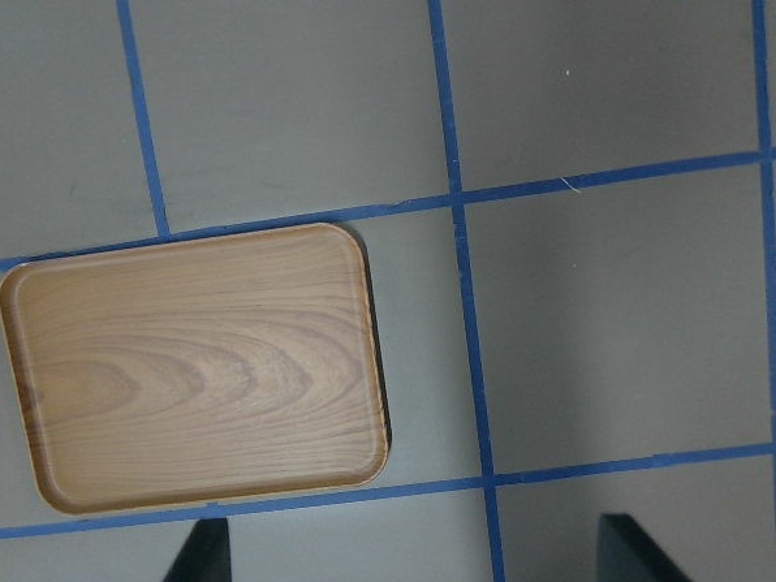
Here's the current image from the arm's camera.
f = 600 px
- Am I, at my fingertips, closer than 94 centimetres to the tray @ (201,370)?
- yes
